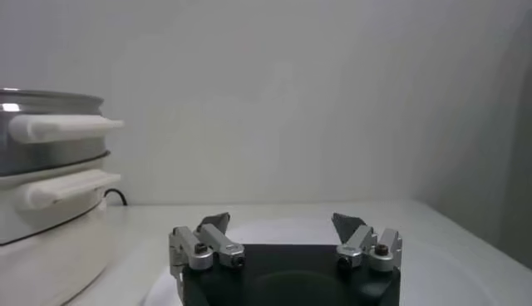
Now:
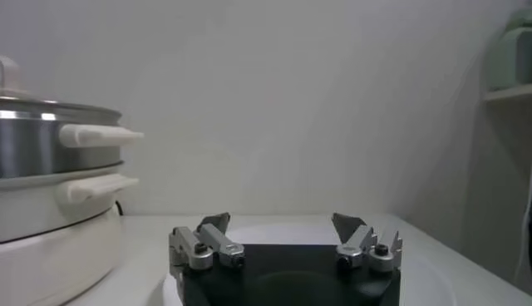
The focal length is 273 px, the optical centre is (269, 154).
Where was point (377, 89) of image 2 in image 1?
[402, 61]
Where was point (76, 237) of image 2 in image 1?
[47, 245]
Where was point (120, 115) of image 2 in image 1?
[100, 100]
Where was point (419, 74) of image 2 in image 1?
[453, 41]
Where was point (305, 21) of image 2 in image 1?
out of view
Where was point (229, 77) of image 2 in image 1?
[231, 53]
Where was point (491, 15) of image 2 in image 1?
out of view
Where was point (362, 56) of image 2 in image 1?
[385, 23]
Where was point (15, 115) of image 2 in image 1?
out of view
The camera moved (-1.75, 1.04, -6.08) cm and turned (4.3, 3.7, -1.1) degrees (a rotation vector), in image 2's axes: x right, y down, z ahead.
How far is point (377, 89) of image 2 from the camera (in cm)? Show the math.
In image 1: (402, 61)
Lens distortion: small
Corrected for the turn = (402, 61) rotated by (-4.3, -3.7, 1.1) degrees = (380, 88)
Shift in x = 380 - 377 = 3 px, too small to triangulate
Depth: about 64.7 cm
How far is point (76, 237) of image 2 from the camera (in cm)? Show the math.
In image 1: (47, 245)
Lens distortion: small
Corrected for the turn = (47, 245) rotated by (-4.3, -3.7, 1.1) degrees = (7, 270)
Shift in x = 7 - 76 = -69 px
Pixels from centre = 7 - 269 = -262 px
Depth = (focal length * move right - pixels from centre * move ahead) / shift = (273 * (-1.75) - (-262) * (-6.08)) / (-69) = (-477.75 - 1592.96) / (-69) = -2070.71 / (-69) = 30.0 cm
